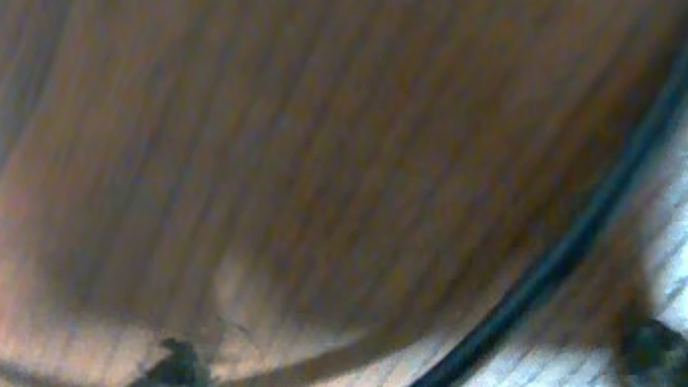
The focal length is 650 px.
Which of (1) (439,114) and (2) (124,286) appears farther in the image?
(2) (124,286)

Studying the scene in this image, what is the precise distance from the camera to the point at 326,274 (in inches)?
3.91

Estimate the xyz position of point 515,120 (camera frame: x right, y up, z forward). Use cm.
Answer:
(2.3, 1.0, 8.3)

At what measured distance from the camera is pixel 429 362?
0.331ft

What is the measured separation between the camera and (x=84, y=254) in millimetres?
108

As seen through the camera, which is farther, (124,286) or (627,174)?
(124,286)

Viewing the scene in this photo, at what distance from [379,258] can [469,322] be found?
1.7 cm

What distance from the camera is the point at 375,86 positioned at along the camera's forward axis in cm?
8.6

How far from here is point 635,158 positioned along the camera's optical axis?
0.267ft

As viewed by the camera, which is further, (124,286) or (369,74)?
(124,286)

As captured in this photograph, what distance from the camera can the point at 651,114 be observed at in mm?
79

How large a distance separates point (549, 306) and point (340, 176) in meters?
0.036

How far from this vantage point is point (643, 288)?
0.289ft

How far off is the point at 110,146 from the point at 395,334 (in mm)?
51

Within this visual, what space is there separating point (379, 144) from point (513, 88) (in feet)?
0.065

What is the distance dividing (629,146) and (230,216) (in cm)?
5.8

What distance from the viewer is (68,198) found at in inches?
4.13

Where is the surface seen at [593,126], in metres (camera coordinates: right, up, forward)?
(0.033, 0.009, 0.081)

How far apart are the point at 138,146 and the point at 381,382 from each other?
2.06 inches

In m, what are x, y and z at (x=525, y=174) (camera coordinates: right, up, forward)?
(0.025, 0.003, 0.086)

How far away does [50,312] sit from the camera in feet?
0.377
